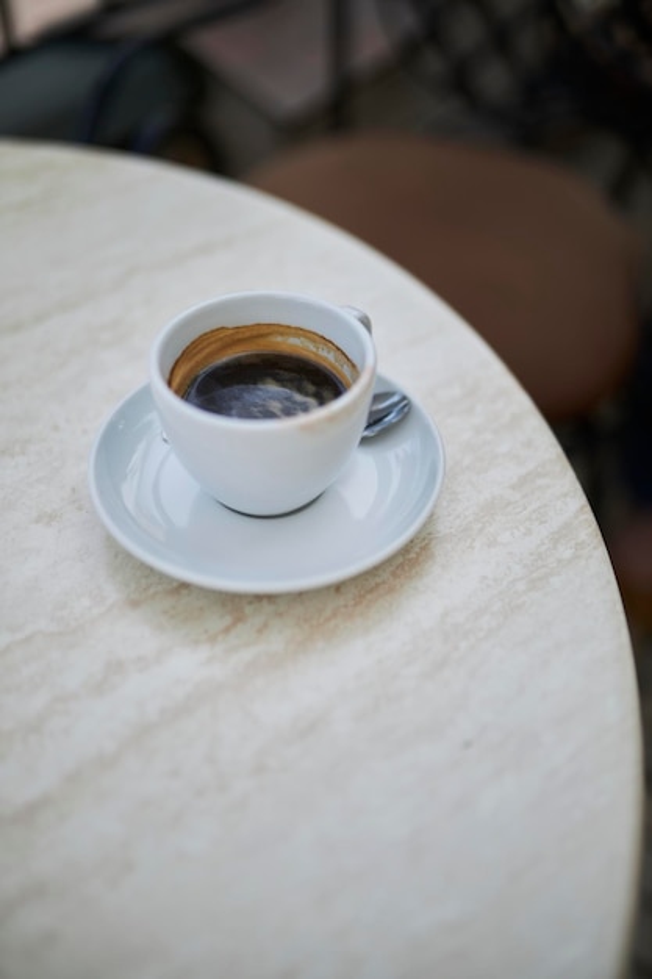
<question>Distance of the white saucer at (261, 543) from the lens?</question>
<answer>52 cm</answer>
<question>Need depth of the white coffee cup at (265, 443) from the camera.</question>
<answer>49 cm</answer>
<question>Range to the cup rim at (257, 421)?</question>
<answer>50 cm</answer>
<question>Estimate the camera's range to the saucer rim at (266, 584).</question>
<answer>50 cm</answer>
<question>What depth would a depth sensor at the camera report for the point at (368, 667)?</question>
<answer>49 cm</answer>
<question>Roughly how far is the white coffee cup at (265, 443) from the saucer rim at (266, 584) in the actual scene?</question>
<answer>5 cm</answer>
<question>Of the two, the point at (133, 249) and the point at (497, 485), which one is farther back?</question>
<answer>The point at (133, 249)</answer>
